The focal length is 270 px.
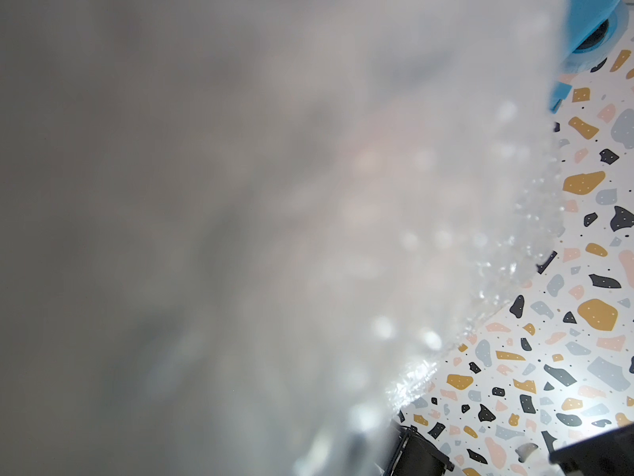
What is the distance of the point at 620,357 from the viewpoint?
1.657 feet

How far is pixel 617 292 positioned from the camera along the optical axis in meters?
0.496

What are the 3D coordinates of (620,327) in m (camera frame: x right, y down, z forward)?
(0.602, 0.166, 0.500)

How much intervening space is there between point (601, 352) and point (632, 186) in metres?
0.313

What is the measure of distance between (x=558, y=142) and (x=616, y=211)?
6.28 inches

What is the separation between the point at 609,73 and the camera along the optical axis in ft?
1.552

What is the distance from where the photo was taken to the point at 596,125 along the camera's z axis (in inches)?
19.32

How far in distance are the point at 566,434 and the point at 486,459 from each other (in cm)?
20.4

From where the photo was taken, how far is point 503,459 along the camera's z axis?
0.648m

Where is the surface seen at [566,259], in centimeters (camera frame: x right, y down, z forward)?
(52.0, 4.2, 53.3)

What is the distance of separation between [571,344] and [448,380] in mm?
287

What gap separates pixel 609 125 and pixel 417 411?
30.37 inches

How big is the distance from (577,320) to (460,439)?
422 millimetres

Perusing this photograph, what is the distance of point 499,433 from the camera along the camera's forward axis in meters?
0.646

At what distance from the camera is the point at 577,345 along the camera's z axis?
53.9cm

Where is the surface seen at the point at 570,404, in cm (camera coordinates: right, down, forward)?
(56.0, 34.3, 55.7)

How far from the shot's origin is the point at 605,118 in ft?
1.584

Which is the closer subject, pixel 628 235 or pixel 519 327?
pixel 628 235

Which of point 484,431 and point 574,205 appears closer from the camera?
point 574,205

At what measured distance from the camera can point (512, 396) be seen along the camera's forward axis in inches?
24.34
